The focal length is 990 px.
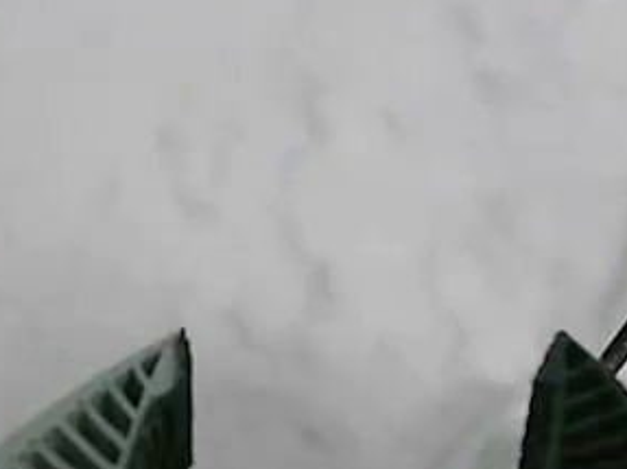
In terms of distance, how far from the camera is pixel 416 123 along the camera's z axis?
22.5cm

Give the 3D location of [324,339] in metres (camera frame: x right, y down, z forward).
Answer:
(0.002, 0.023, 0.222)

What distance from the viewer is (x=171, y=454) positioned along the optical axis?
0.116 m

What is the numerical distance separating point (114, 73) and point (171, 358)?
0.118m

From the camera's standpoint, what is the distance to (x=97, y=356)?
221 mm

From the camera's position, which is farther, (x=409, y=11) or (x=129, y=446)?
(x=409, y=11)

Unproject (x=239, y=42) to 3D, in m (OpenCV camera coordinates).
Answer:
(-0.017, -0.044, 0.224)

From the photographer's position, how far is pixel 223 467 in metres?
0.220

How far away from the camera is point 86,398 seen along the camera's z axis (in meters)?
0.111

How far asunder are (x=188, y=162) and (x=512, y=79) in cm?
7.5

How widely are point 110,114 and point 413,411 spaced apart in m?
0.095

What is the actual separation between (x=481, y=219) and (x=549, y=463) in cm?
11.9

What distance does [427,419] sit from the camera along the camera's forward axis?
0.223m

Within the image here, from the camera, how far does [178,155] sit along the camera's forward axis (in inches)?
8.77

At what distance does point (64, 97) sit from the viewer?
22.2 cm

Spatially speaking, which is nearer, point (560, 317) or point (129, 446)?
point (129, 446)

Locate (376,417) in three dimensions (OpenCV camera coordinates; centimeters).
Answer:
(1.4, 4.0, 22.2)

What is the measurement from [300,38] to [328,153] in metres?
0.027

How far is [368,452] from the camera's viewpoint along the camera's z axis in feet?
0.727

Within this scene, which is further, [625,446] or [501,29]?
[501,29]
